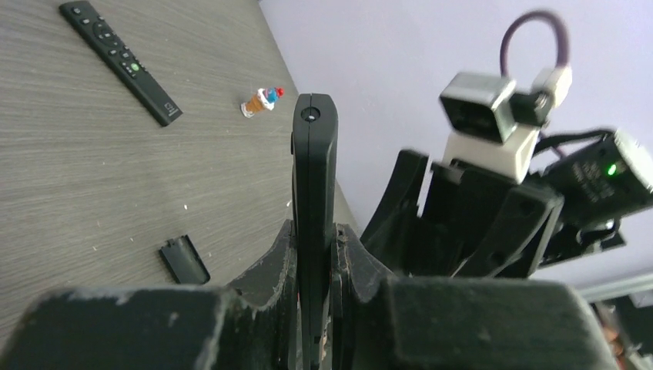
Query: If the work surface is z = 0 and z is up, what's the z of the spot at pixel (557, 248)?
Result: 336 millimeters
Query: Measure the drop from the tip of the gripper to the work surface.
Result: 226 millimeters
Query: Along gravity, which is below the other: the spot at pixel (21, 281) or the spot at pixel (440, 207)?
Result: the spot at pixel (21, 281)
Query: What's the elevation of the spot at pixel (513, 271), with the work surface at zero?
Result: 293 millimeters
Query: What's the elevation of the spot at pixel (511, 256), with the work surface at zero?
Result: 295 millimeters
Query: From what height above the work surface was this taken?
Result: 290 millimeters
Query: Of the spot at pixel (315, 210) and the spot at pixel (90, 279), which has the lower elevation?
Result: the spot at pixel (90, 279)
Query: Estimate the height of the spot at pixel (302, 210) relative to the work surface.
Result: 243 millimeters
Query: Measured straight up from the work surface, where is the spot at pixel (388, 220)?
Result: 231 millimeters
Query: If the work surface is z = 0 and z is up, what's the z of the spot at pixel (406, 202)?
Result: 246 millimeters
